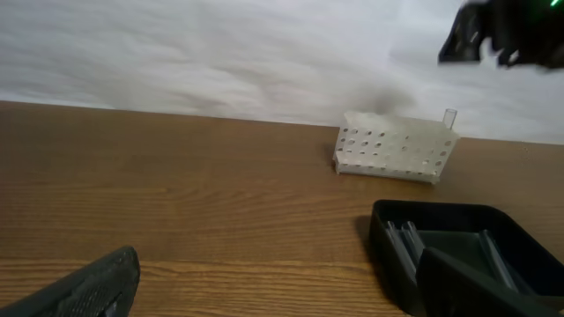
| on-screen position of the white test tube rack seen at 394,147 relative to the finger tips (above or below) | above |
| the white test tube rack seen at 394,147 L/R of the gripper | right |
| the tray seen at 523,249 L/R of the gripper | right |
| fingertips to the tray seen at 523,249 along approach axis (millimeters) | 191 |
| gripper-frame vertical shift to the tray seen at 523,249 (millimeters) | down by 171 |
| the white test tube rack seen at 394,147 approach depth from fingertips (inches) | 14.7 |
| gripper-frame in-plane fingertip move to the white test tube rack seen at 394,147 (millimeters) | right by 187, down by 120 |
